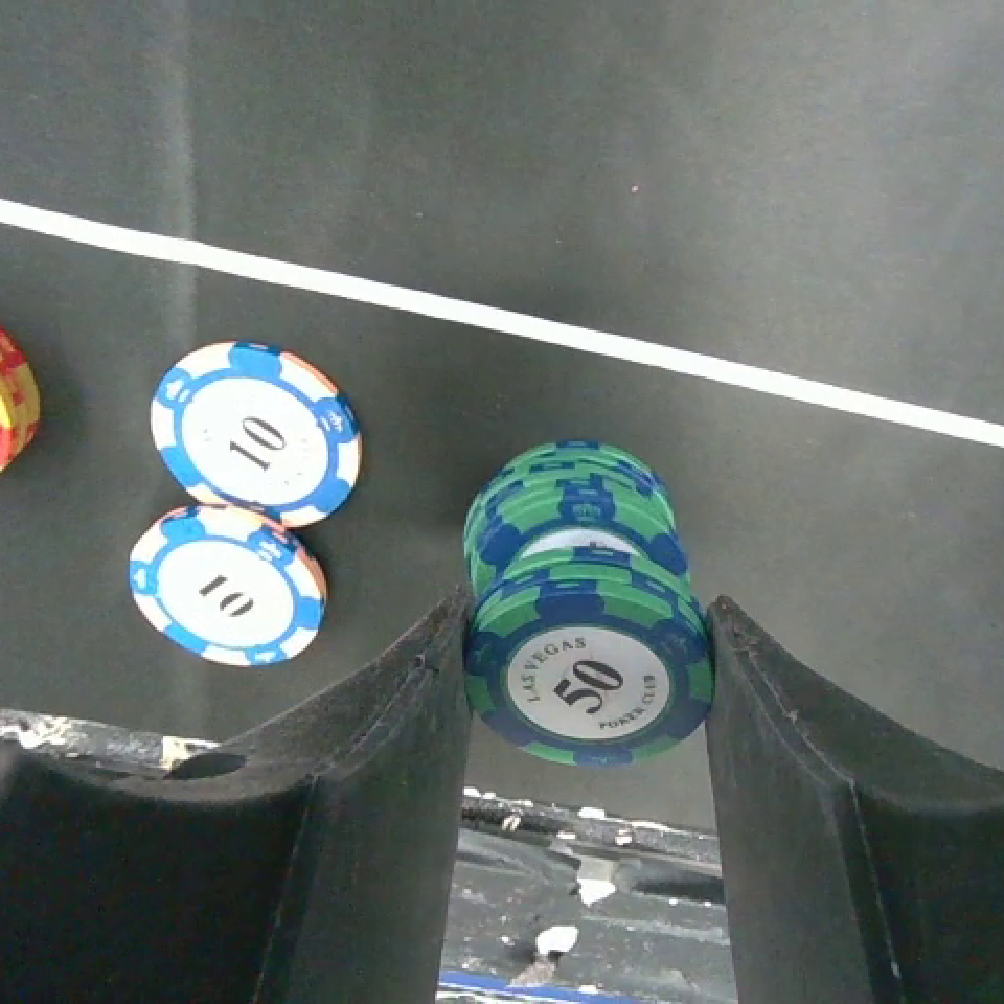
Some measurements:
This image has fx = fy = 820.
the blue-and-white chip at <256, 429> grasp width: 1.6 in
